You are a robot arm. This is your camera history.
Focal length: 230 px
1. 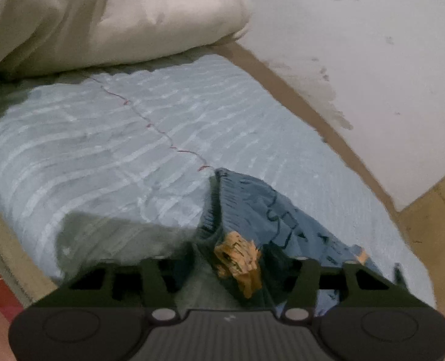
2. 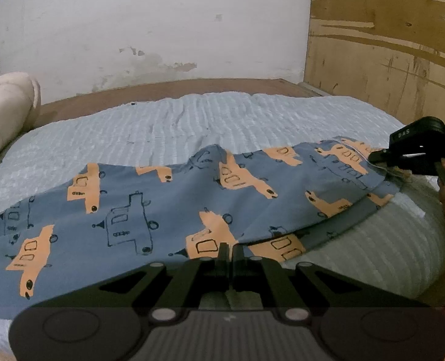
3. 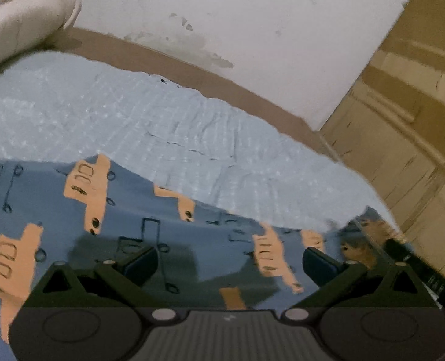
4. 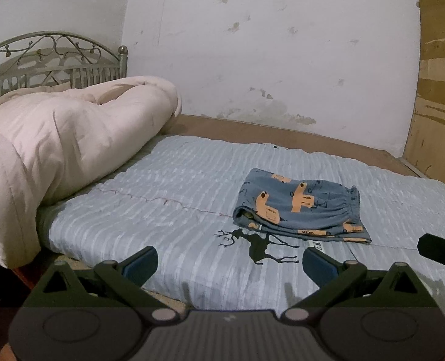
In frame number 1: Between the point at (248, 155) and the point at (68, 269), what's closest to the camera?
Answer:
Weighing the point at (248, 155) against the point at (68, 269) for camera distance, the nearer is the point at (68, 269).
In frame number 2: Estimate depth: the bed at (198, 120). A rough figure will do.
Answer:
The bed at (198, 120) sits 455 mm from the camera.
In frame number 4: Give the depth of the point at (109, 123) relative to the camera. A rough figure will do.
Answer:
The estimated depth of the point at (109, 123) from the camera is 468 mm.
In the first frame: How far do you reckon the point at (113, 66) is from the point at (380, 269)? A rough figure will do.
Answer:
The point at (113, 66) and the point at (380, 269) sit about 568 mm from each other.
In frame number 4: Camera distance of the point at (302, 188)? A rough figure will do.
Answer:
In camera coordinates, the point at (302, 188) has a depth of 394 mm.
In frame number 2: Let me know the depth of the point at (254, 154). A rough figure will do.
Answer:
The distance from the camera to the point at (254, 154) is 312 mm.
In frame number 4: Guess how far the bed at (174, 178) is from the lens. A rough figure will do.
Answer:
The distance from the camera to the bed at (174, 178) is 488 mm.
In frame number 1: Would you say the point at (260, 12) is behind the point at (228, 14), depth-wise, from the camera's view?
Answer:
yes
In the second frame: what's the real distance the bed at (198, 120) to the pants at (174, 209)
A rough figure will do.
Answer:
The distance separating the bed at (198, 120) and the pants at (174, 209) is roughly 290 mm.
